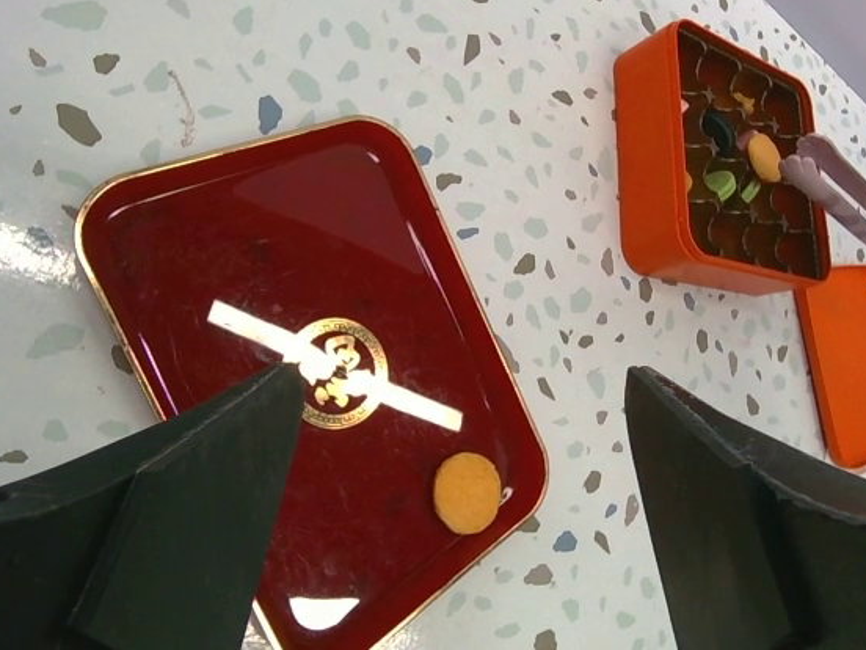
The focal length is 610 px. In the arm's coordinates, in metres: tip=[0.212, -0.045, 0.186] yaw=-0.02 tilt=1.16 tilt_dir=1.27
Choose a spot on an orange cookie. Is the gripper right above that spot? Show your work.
Orange cookie: at (466, 481)
Where the gripper would land: (275, 401)
Error right in the picture ~ 0.103 m
Error up in the picture ~ -0.040 m
Picture right, in the arm's axes = (cos(yaw), sin(yaw)) = (cos(-0.02), sin(-0.02)) = (1.000, -0.020)
Picture up, in the arm's axes = (-sin(yaw), cos(yaw)) = (0.020, 1.000)
Move = error right * picture right + error up * picture up = 0.103 * (1.000, -0.020) + (-0.040) * (0.020, 1.000) = (0.102, -0.042) m
Goal = tip + move = (0.212, -0.045) + (0.102, -0.042) = (0.314, -0.087) m
Distance to move = sqrt(0.102**2 + (-0.042)**2) = 0.110 m
Lined up (within 0.02 m)? 0.110 >= 0.02, so no
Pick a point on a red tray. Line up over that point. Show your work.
Red tray: at (309, 226)
Where the gripper would land: (275, 401)
Error right in the picture ~ 0.009 m
Error up in the picture ~ 0.089 m
Picture right, in the arm's axes = (cos(yaw), sin(yaw)) = (cos(-0.02), sin(-0.02)) = (1.000, -0.020)
Picture up, in the arm's axes = (-sin(yaw), cos(yaw)) = (0.020, 1.000)
Move = error right * picture right + error up * picture up = 0.009 * (1.000, -0.020) + 0.089 * (0.020, 1.000) = (0.011, 0.089) m
Goal = tip + move = (0.212, -0.045) + (0.011, 0.089) = (0.223, 0.044) m
Distance to move = sqrt(0.011**2 + 0.089**2) = 0.090 m
Lined up already (within 0.02 m)? 0.090 >= 0.02, so no
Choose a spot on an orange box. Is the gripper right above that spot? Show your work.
Orange box: at (763, 245)
Where the gripper would land: (275, 401)
Error right in the picture ~ 0.358 m
Error up in the picture ~ 0.130 m
Picture right, in the arm's axes = (cos(yaw), sin(yaw)) = (cos(-0.02), sin(-0.02)) = (1.000, -0.020)
Picture up, in the arm's axes = (-sin(yaw), cos(yaw)) = (0.020, 1.000)
Move = error right * picture right + error up * picture up = 0.358 * (1.000, -0.020) + 0.130 * (0.020, 1.000) = (0.361, 0.123) m
Goal = tip + move = (0.212, -0.045) + (0.361, 0.123) = (0.573, 0.078) m
Distance to move = sqrt(0.361**2 + 0.123**2) = 0.381 m
Lined up (within 0.02 m)? 0.381 >= 0.02, so no
